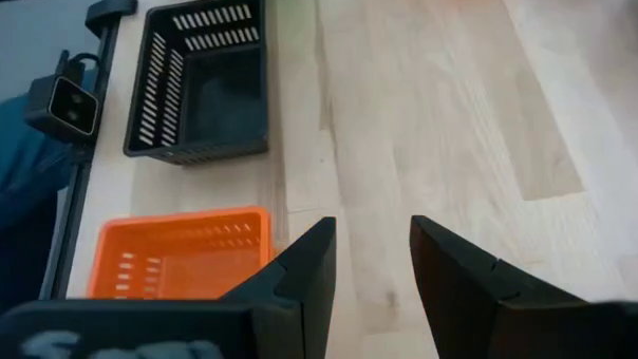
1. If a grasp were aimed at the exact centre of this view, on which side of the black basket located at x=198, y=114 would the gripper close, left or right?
right
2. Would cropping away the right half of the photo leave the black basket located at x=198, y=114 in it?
yes
